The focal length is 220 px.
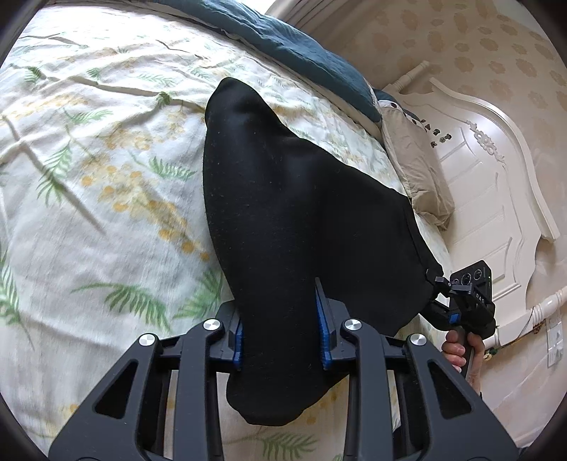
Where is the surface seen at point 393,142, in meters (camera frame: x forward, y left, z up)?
(0.685, -0.406, 0.321)

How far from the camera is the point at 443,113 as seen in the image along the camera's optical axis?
2.689ft

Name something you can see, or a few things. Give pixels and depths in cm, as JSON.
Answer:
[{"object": "black pants", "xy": [291, 227], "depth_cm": 12.0}, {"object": "floral bed", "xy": [99, 199], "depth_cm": 9.8}]

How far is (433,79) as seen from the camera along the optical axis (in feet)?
2.743

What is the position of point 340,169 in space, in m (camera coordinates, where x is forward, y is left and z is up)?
(0.217, -0.060, 0.063)

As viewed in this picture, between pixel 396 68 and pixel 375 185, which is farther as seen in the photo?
pixel 396 68

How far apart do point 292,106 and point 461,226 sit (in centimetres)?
84.6

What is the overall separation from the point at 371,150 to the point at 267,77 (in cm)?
38.2

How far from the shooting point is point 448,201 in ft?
2.215

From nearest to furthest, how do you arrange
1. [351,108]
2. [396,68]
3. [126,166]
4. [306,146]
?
[126,166] < [306,146] < [351,108] < [396,68]

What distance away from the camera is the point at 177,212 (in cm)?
13.5

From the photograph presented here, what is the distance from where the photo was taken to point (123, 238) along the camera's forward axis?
0.334 ft

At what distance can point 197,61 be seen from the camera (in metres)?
0.251

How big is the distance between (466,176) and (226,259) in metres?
1.080

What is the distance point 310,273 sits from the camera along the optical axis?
11.5cm

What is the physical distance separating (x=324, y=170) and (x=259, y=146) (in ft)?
0.252

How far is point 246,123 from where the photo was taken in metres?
0.145

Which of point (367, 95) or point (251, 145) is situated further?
point (367, 95)
